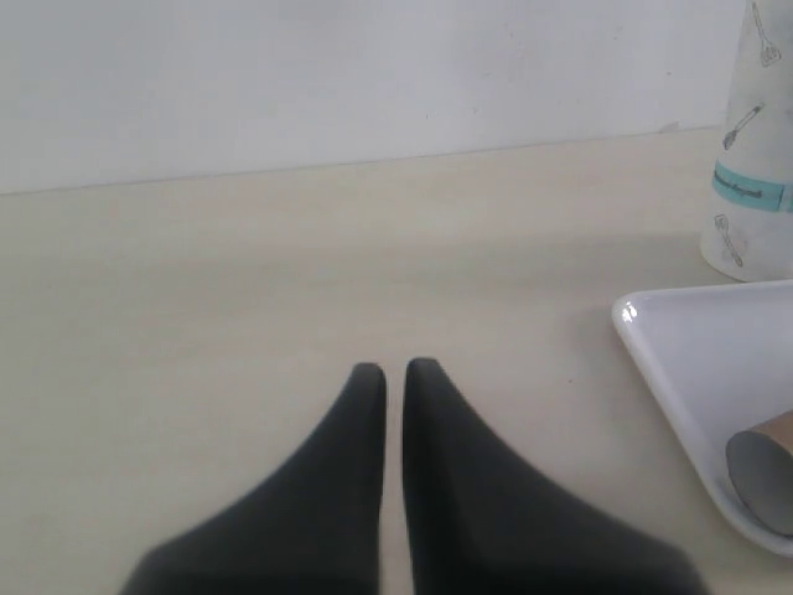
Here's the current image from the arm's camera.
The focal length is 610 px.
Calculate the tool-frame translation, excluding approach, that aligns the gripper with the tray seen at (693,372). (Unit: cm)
17.1 to the right, 10.8 down

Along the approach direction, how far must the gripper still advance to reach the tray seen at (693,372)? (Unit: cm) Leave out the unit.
21.1

